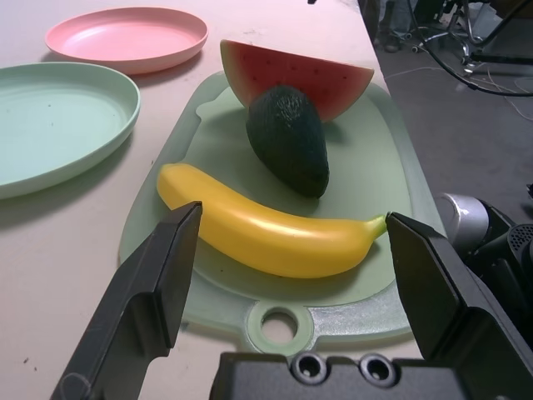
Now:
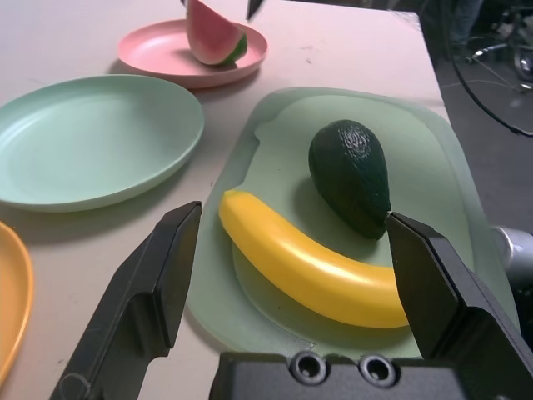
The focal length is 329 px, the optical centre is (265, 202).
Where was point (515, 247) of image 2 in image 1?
[462, 212]
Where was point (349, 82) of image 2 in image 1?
hidden
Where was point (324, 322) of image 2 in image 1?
[267, 278]
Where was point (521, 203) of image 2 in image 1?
[473, 179]
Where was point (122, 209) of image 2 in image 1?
[57, 192]
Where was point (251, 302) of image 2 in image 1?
[193, 268]
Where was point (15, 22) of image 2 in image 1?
out of view
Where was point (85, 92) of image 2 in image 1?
[12, 80]
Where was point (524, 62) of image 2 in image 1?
[464, 48]
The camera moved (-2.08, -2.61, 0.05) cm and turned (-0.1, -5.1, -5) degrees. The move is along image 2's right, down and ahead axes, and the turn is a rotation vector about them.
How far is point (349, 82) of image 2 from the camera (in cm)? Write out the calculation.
Match in image 1: hidden, so can't triangulate
Depth by eye ~ 42.5 cm
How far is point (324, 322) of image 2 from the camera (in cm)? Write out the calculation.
Match in image 1: (267, 278)
Lens distortion: small
Corrected for the turn = (267, 278) rotated by (0.1, 5.1, 5) degrees = (290, 279)
Disparity in y = 279 - 322 = -43 px
Pixels from centre = 279 - 202 = 77 px
Depth = (focal length * move down - pixels from centre * move ahead) / disparity = (329 * (-2.61) - 77 * 0.05) / (-43) = (-858.69 - 3.85) / (-43) = -862.54 / (-43) = 20.1 cm
